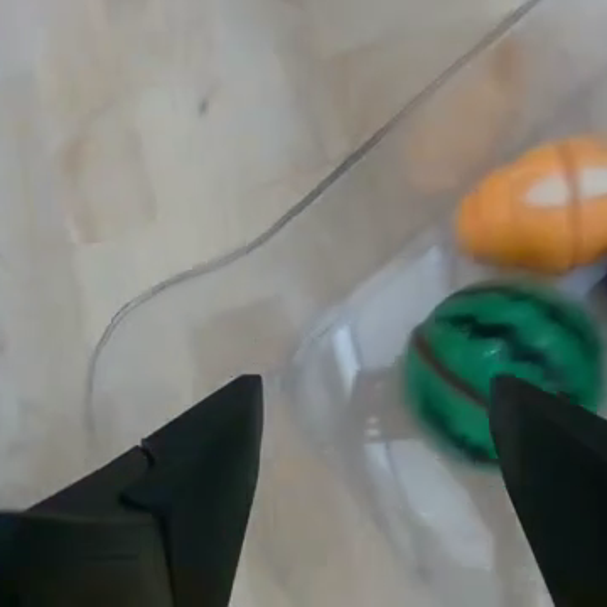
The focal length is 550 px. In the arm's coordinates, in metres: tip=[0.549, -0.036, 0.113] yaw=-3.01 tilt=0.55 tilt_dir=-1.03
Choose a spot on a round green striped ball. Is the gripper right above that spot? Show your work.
Round green striped ball: pixel (504, 358)
Where the gripper would land: (416, 398)
Offset right in the picture ~ 0.028 m
Offset up in the picture ~ 0.012 m
Picture right, in the arm's axes = (cos(yaw), sin(yaw)) = (cos(-3.01), sin(-3.01)) = (-0.991, -0.131)
Picture up, in the arm's axes = (-sin(yaw), cos(yaw)) = (0.131, -0.991)
Move = offset right * picture right + offset up * picture up = 0.028 * (-0.991, -0.131) + 0.012 * (0.131, -0.991) = (-0.026, -0.016) m
New position = tip + move = (0.549, -0.036) + (-0.026, -0.016) = (0.523, -0.052) m
Length of the move = sqrt((-0.026)**2 + (-0.016)**2) = 0.031 m
Lined up (within 0.02 m)? 0.031 >= 0.02, so no
